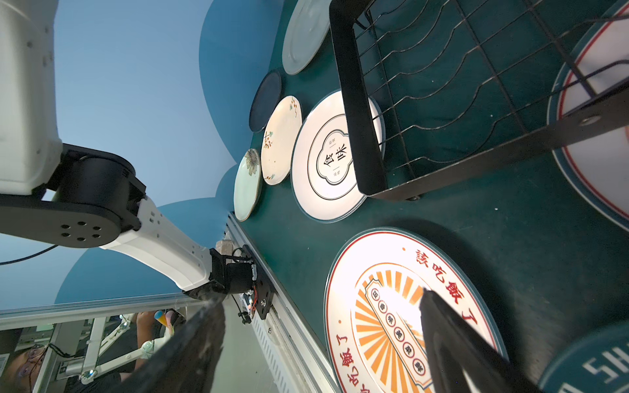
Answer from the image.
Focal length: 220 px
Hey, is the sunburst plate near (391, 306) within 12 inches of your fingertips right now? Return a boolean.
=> true
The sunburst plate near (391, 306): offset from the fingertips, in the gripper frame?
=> right 3.4 inches / down 5.5 inches / forward 3.9 inches
